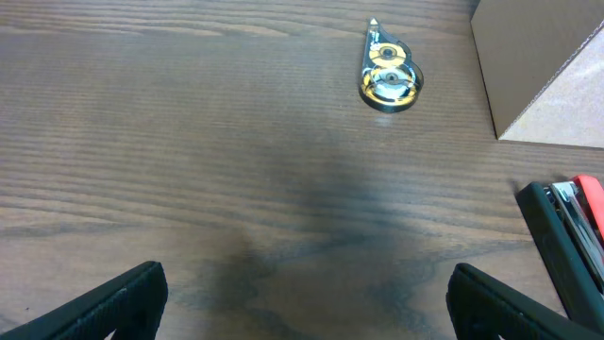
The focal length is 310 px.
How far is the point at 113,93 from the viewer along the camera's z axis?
245 mm

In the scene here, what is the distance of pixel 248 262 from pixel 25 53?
0.928 ft

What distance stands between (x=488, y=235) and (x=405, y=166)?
64 millimetres

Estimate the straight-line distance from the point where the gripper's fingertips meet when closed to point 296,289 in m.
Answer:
0.082

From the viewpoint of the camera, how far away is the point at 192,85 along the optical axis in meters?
0.247

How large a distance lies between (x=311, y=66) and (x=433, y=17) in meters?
0.130

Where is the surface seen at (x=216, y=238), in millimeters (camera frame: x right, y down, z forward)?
(-54, 41, 186)

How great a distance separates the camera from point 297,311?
16.6 cm

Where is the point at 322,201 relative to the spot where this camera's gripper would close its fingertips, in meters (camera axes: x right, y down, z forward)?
(0.012, -0.014, 0.101)

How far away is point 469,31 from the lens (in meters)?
0.274

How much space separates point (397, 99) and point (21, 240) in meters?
0.264

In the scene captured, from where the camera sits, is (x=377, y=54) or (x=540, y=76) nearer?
(x=540, y=76)

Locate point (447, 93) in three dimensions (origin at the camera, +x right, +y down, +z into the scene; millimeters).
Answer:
(111, -60, 238)

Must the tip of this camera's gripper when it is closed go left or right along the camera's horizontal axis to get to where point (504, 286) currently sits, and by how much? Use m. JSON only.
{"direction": "right", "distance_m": 0.051}

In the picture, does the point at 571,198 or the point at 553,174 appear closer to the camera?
the point at 571,198

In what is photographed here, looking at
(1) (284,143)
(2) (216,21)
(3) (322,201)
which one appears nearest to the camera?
(3) (322,201)

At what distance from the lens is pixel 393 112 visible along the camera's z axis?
0.753 ft

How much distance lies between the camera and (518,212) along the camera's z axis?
18.9 cm

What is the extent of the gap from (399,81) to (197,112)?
0.154 m

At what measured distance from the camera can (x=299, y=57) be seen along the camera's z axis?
0.261 m

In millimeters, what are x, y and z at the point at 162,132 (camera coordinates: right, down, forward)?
(-105, -28, 225)

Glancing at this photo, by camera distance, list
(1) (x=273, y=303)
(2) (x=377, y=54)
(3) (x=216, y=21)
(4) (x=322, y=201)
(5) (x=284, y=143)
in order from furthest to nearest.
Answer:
(3) (x=216, y=21), (2) (x=377, y=54), (5) (x=284, y=143), (4) (x=322, y=201), (1) (x=273, y=303)

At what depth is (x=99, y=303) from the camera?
0.067 metres

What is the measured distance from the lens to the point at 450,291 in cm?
9.5

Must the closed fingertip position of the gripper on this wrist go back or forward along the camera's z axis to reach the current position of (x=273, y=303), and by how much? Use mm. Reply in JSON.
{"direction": "forward", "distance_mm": 72}

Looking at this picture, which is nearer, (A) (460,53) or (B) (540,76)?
(B) (540,76)

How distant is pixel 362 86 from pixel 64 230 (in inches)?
8.83
